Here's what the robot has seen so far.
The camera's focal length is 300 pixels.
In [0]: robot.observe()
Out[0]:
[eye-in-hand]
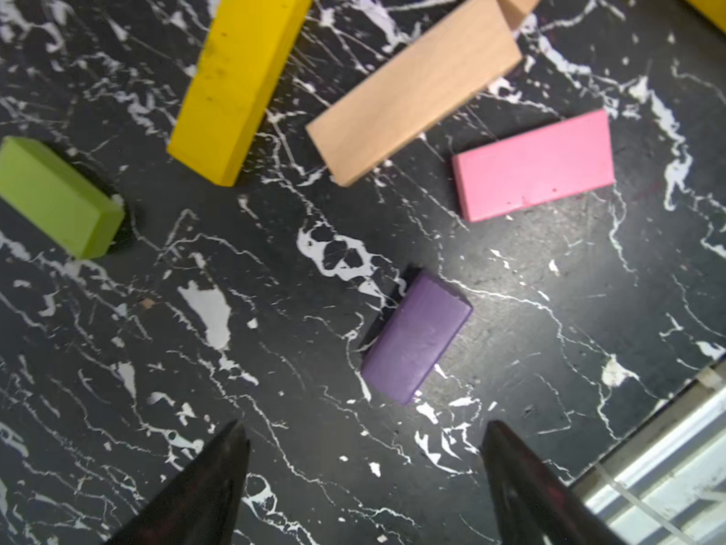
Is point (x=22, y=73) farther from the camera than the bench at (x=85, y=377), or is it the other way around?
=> bench at (x=85, y=377)
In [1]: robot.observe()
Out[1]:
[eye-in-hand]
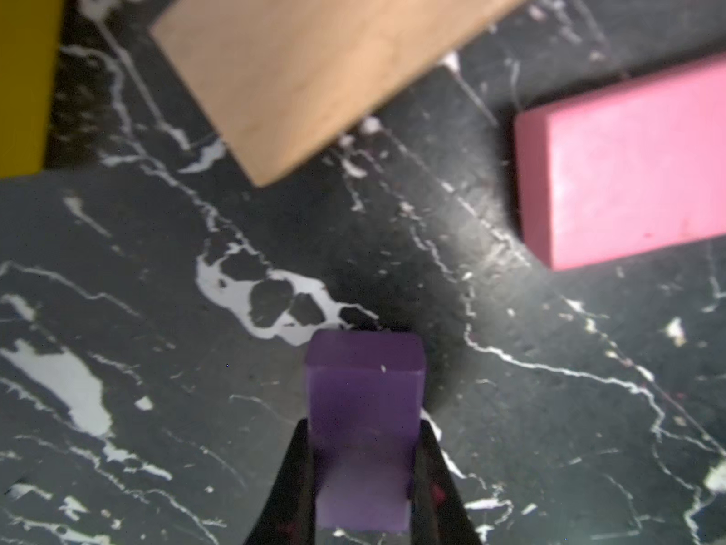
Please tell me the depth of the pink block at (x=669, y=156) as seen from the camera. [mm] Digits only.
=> 52
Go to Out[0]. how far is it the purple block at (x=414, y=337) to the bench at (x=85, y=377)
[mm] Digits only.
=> 215
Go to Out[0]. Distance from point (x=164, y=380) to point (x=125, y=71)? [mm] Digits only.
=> 164
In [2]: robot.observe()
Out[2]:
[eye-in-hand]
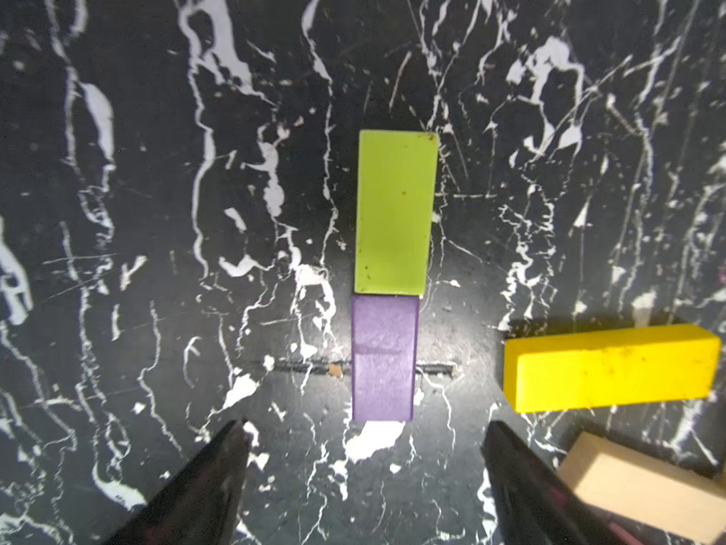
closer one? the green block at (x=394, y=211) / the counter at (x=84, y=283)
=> green block
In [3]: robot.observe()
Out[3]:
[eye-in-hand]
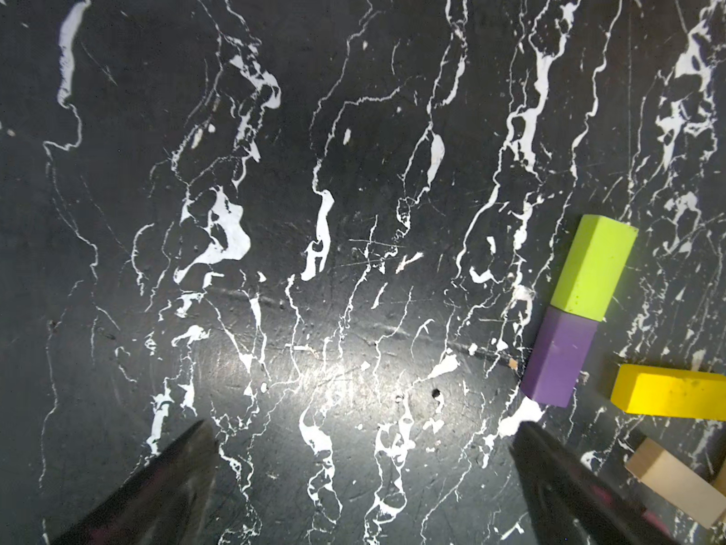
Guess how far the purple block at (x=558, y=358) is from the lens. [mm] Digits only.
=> 200
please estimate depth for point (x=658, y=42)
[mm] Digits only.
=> 182
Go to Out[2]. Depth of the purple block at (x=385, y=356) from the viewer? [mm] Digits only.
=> 136
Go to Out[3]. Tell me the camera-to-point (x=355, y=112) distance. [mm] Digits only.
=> 174
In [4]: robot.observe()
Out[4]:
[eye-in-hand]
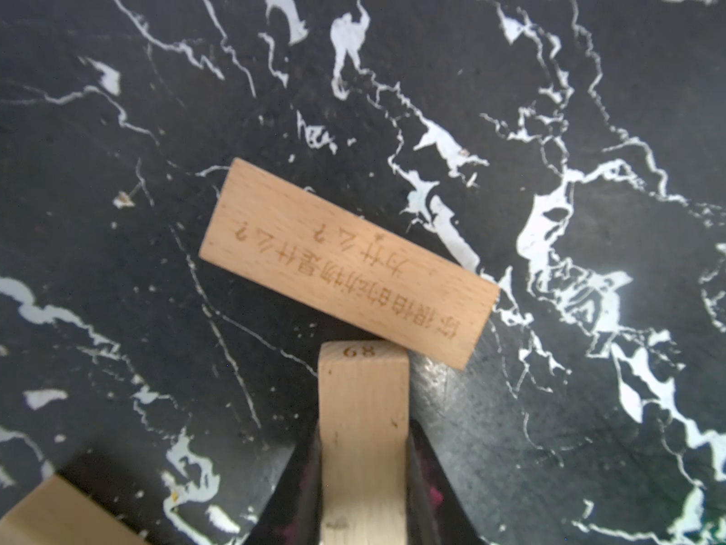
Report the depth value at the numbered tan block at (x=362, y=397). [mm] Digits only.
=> 81
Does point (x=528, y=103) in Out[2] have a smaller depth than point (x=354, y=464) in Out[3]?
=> yes
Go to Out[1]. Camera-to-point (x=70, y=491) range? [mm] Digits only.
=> 131
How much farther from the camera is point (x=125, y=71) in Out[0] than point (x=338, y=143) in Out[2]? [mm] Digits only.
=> 29
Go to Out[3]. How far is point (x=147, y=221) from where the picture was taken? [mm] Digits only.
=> 175
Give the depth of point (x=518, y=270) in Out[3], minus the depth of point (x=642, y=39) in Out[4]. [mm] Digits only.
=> 116
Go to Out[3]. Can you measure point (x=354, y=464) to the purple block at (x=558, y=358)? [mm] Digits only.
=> 156
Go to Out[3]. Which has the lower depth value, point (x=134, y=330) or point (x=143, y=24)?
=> point (x=143, y=24)
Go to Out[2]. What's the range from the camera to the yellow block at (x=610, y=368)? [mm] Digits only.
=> 136
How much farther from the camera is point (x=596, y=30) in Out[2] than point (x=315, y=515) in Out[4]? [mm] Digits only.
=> 32
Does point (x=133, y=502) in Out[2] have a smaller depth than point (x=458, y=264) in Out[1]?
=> no
